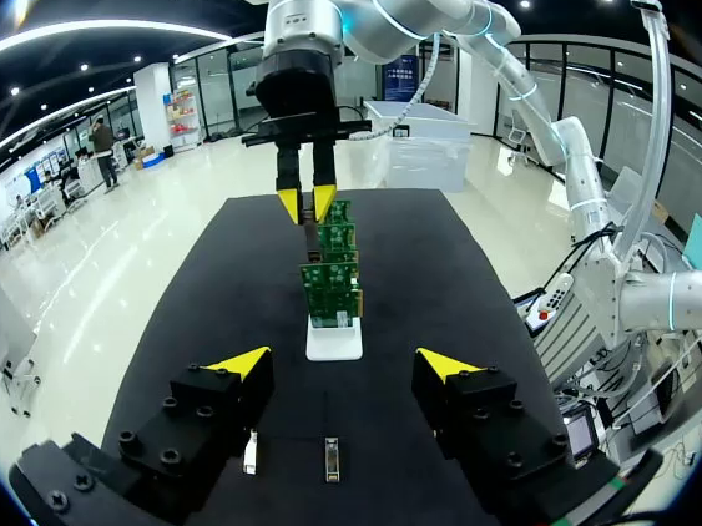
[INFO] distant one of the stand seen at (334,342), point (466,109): Point (466,109).
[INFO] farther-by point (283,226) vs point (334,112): 40 cm.
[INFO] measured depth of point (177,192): 289 cm.
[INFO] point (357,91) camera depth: 441 cm.
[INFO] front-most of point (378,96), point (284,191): Point (284,191).
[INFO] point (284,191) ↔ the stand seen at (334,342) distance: 22 cm.
